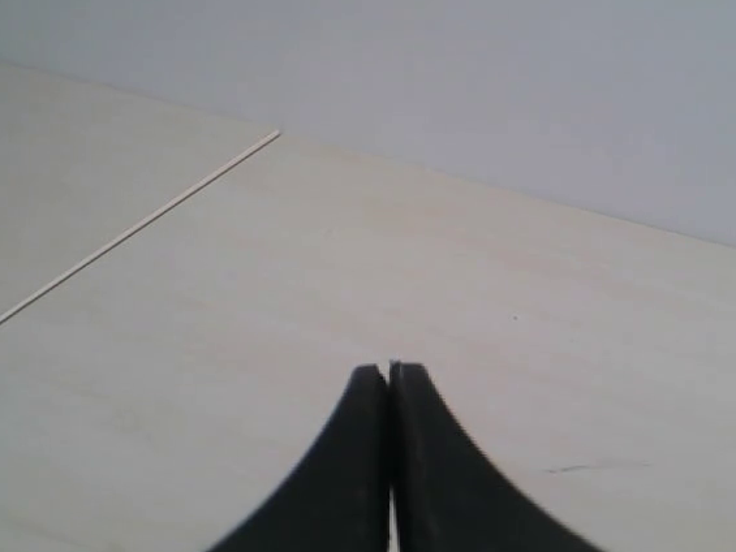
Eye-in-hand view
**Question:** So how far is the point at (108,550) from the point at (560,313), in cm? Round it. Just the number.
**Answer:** 35

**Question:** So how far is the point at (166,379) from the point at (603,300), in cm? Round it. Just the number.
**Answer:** 34

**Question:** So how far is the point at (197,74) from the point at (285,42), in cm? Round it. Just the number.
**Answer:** 13

